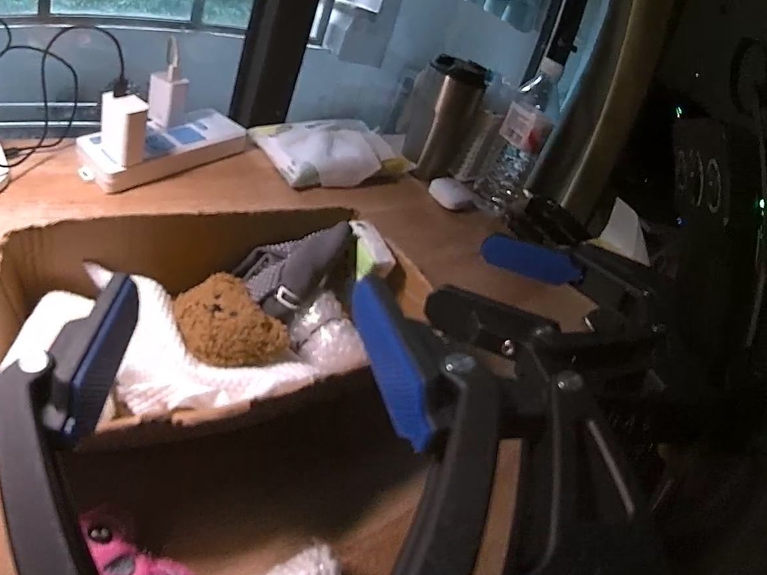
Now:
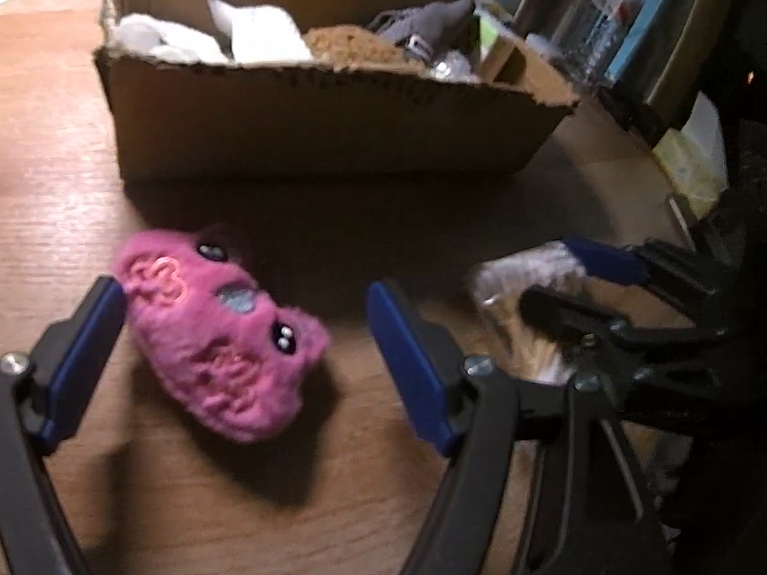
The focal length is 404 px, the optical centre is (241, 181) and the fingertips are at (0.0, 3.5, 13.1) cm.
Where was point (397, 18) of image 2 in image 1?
[270, 256]
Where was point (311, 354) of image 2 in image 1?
out of view
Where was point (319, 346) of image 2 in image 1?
out of view
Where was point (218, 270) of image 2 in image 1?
[104, 551]
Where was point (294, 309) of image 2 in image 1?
[167, 561]
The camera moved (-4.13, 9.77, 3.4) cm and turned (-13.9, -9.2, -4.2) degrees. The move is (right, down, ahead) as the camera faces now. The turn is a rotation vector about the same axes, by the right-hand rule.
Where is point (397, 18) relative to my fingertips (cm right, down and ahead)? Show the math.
Match in image 1: (270, 256)
Lens distortion: too large to triangulate
Depth ≈ 24.1 cm
Right of the camera ≈ 10.4 cm
Down from the camera ≈ -11.0 cm
From the fingertips = (right, down, depth) − fingertips = (10.4, -11.0, 24.1) − (0.0, 3.5, 13.1) = (10.4, -14.5, 11.0) cm
Between the fingers? no
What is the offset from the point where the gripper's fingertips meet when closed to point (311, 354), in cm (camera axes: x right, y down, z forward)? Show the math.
Match in image 1: out of view, so can't triangulate
Depth ≈ 11.9 cm
Right of the camera ≈ 2.2 cm
Down from the camera ≈ 5.5 cm
From the fingertips = (right, down, depth) − fingertips = (2.2, 5.5, 11.9) − (0.0, 3.5, 13.1) = (2.2, 2.0, -1.2) cm
Between the fingers? maybe
